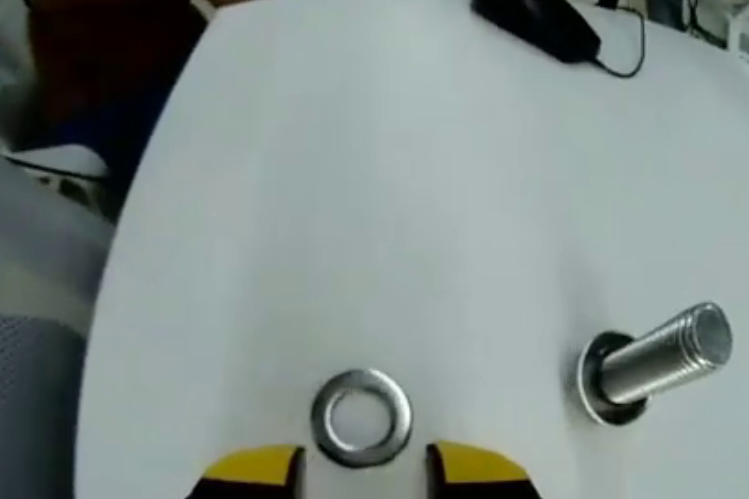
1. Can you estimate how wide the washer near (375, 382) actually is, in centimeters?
3.6 centimeters.
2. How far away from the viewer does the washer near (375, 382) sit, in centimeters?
13.8 centimeters.
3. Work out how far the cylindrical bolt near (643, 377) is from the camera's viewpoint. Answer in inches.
3.5 inches.
